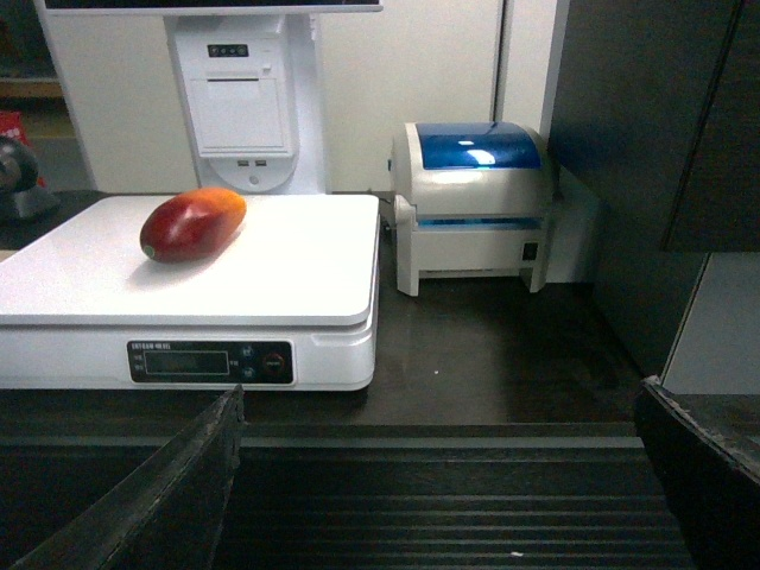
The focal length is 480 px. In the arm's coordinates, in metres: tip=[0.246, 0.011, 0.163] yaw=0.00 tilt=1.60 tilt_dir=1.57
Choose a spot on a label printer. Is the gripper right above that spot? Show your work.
Label printer: pixel (474, 206)
Spot straight below the gripper: below the picture
Error right in the picture: about 0.077 m
Error up in the picture: about 0.413 m
Picture right, in the arm's axes = (cos(yaw), sin(yaw)) = (cos(0.00), sin(0.00)) = (1.000, 0.000)
Picture up, in the arm's axes = (-sin(yaw), cos(yaw)) = (0.000, 1.000)
Move = error right * picture right + error up * picture up = 0.077 * (1.000, 0.000) + 0.413 * (0.000, 1.000) = (0.077, 0.413) m
New position = tip + move = (0.246, 0.011) + (0.077, 0.413) = (0.323, 0.424) m
Distance to move = sqrt(0.077^2 + 0.413^2) = 0.420 m
Lined up (within 0.02 m)? 0.420 >= 0.02, so no
